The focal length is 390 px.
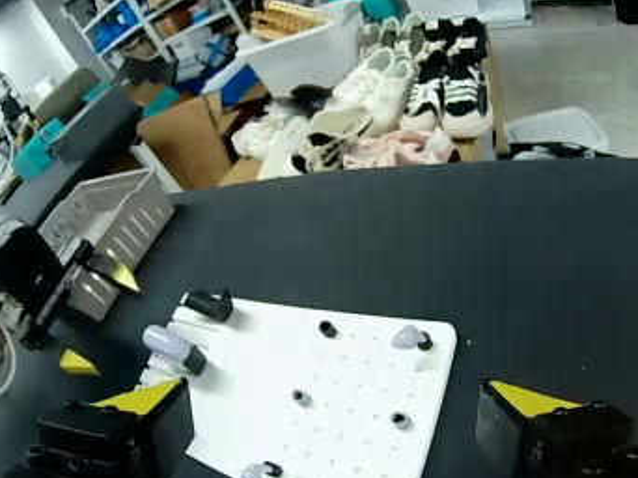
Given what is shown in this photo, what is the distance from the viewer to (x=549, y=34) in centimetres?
196.3

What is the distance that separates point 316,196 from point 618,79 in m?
1.95

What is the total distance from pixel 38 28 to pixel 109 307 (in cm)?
521.6

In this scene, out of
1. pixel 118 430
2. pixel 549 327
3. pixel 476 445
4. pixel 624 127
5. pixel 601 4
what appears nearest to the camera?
pixel 118 430

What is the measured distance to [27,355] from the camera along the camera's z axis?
1.779 ft

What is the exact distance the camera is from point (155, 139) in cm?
172.0

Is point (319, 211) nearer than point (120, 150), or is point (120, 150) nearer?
point (319, 211)

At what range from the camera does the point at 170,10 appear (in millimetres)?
3315

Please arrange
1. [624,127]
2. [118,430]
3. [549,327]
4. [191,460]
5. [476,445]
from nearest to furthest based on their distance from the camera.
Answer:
[118,430] < [476,445] < [549,327] < [191,460] < [624,127]

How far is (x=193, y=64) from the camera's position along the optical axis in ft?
11.18

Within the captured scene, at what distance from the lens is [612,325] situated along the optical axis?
216mm

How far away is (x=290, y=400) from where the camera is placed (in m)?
0.29

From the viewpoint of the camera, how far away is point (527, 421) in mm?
71

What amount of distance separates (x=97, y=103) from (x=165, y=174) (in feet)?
1.47

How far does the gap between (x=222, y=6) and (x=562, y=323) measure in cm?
379.8

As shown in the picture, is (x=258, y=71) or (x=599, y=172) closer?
(x=599, y=172)

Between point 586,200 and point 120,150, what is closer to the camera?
point 586,200

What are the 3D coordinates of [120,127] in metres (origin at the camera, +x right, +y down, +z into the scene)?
(-0.793, -0.440, 1.381)

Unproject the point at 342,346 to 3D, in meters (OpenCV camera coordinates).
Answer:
(0.018, 0.084, 0.301)

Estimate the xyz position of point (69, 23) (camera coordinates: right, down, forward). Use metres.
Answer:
(-3.282, -2.799, 3.813)

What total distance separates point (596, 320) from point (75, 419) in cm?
29.6

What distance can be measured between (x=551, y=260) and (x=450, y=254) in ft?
0.29

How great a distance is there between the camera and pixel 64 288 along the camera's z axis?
1.149 feet
